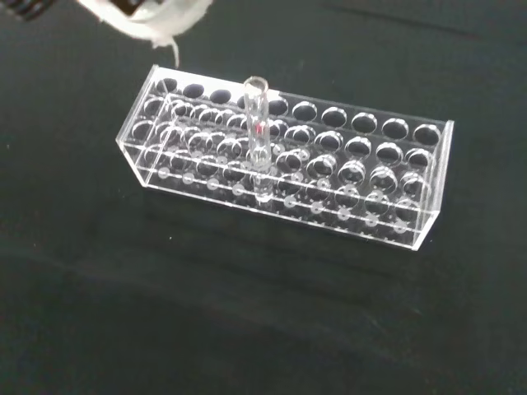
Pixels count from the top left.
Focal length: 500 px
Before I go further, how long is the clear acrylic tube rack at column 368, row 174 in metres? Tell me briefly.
Roughly 0.248 meters at its longest.
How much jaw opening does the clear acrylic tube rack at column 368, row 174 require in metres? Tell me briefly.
Best guess: 0.104 meters.
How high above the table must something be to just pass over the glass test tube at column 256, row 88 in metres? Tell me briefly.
Its top is 0.144 meters up.
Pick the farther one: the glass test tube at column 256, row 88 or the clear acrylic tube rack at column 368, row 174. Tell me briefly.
The clear acrylic tube rack, by depth.
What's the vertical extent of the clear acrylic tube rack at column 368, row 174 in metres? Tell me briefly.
It stands 0.100 meters high.
